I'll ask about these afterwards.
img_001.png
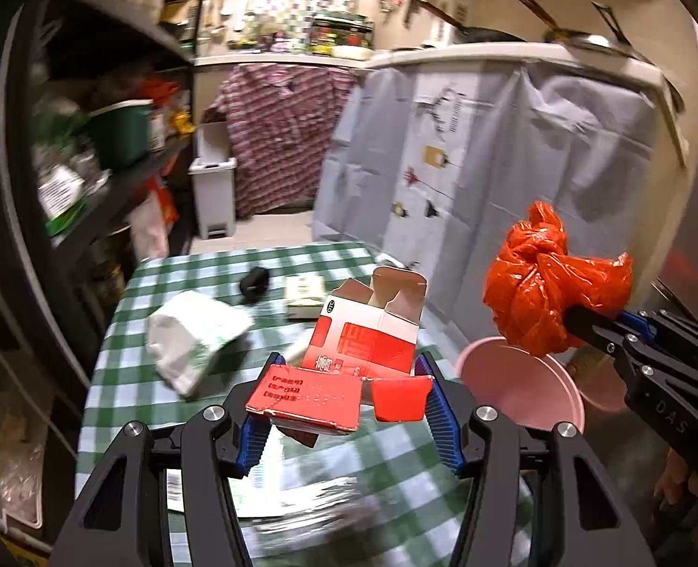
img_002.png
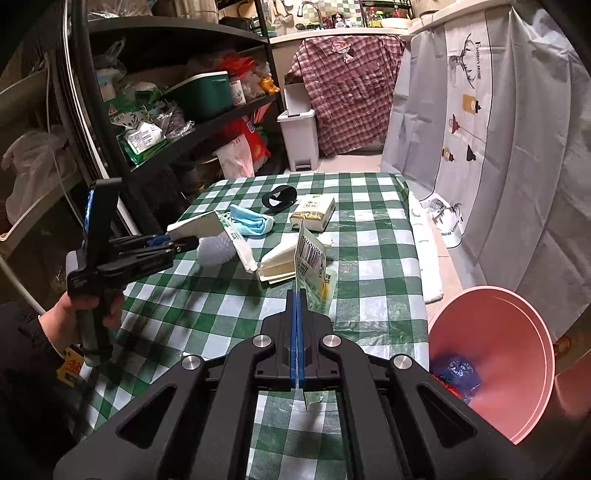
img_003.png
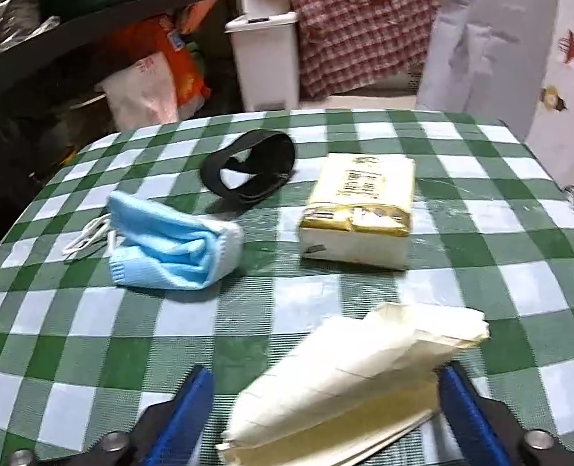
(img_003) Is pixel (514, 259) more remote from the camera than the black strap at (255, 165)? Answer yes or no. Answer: no
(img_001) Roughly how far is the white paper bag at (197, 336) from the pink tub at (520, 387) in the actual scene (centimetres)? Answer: approx. 54.5 cm
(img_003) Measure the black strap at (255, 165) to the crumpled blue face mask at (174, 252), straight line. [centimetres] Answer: approx. 8.1 cm
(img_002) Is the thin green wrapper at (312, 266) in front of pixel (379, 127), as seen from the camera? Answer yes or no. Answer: yes
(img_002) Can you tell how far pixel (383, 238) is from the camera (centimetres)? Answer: approx. 31.1 cm
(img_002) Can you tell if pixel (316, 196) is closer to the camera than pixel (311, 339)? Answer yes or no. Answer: no
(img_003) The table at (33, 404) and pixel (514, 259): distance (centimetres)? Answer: approx. 26.2 cm
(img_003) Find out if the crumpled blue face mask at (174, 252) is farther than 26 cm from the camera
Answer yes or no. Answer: no
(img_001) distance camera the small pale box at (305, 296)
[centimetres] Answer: approx. 39.2 cm
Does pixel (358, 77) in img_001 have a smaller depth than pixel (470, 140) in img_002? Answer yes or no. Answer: no
